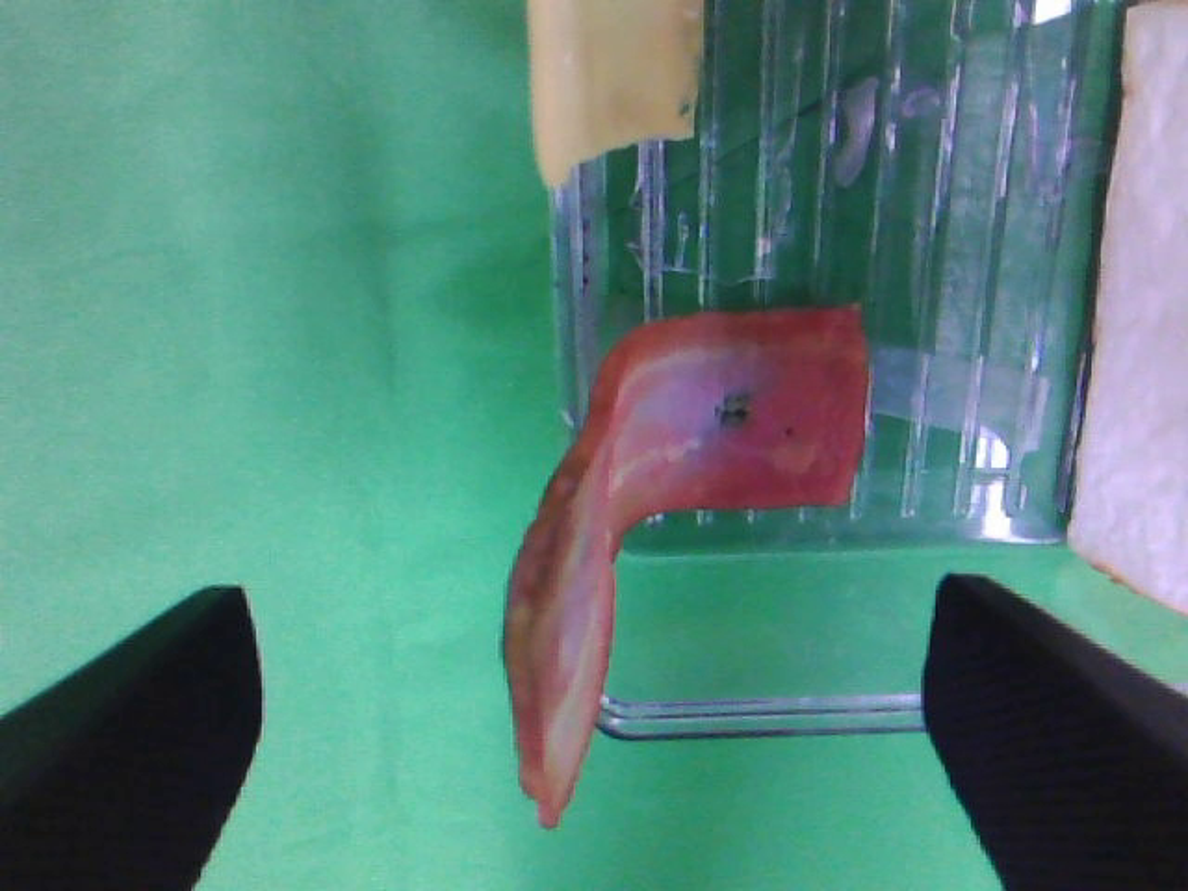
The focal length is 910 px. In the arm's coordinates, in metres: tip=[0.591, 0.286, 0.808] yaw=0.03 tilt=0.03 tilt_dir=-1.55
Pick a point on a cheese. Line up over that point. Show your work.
Cheese: pixel (617, 64)
Going straight down, the gripper lands at: (589, 645)
Gap right in the picture ≈ 0.003 m
Gap up in the picture ≈ 0.071 m
Picture right, in the arm's axes = (cos(yaw), sin(yaw)) = (cos(0.03), sin(0.03)) = (1.000, 0.030)
Picture up, in the arm's axes = (-sin(yaw), cos(yaw)) = (-0.030, 1.000)
Move = gap right · picture right + gap up · picture up = 0.003 · (1.000, 0.030) + 0.071 · (-0.030, 1.000) = (0.001, 0.071) m
New position = tip + move = (0.591, 0.286) + (0.001, 0.071) = (0.592, 0.357) m
Distance to move = √(0.001² + 0.071²) = 0.071 m
Lined up before the move (within 0.02 m)? 0.071 ≥ 0.02, so no
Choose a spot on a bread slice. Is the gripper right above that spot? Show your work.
Bread slice: pixel (1127, 528)
Going straight down, the gripper lands at: (589, 645)
Gap right in the picture ≈ 0.104 m
Gap up in the picture ≈ -0.011 m (as if seen from straight overhead; perspective puts the point's pixel above the landing spot)
Picture right, in the arm's axes = (cos(yaw), sin(yaw)) = (cos(0.03), sin(0.03)) = (1.000, 0.030)
Picture up, in the arm's axes = (-sin(yaw), cos(yaw)) = (-0.030, 1.000)
Move = gap right · picture right + gap up · picture up = 0.104 · (1.000, 0.030) + (-0.011) · (-0.030, 1.000) = (0.104, -0.008) m
New position = tip + move = (0.591, 0.286) + (0.104, -0.008) = (0.695, 0.278) m
Distance to move = √(0.104² + (-0.008)²) = 0.104 m
Lined up (within 0.02 m)? 0.104 ≥ 0.02, so no
